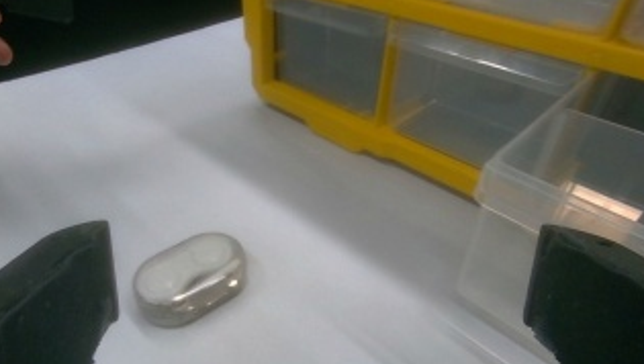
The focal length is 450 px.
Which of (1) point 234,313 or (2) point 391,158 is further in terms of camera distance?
(2) point 391,158

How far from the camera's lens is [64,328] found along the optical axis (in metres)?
0.07

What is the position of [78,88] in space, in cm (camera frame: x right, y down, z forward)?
(-24.8, -9.5, 43.4)

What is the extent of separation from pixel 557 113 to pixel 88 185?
297 mm

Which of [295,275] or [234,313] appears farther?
[295,275]

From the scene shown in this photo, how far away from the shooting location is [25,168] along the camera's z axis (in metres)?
0.33

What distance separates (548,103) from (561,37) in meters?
0.04

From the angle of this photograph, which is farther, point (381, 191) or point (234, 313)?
point (381, 191)

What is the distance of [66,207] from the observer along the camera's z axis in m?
0.29

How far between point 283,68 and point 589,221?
12.06 inches

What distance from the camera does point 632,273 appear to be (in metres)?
0.07

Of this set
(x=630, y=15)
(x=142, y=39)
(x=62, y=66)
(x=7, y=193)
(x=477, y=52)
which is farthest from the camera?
(x=142, y=39)

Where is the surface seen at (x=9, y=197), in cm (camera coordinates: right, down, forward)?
(-22.4, 1.1, 29.6)

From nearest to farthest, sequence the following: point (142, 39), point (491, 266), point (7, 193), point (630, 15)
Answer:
point (491, 266) < point (630, 15) < point (7, 193) < point (142, 39)

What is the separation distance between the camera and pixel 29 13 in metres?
0.25

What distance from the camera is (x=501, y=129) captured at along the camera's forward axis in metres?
0.29

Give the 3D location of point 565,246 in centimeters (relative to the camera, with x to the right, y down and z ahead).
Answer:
(4.1, 1.1, 7.9)

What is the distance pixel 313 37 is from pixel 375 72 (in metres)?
0.06

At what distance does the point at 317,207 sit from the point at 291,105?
0.393ft

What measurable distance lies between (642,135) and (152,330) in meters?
0.24

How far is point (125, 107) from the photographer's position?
0.41 meters

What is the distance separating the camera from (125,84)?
0.45m

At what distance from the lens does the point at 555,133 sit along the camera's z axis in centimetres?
21.7
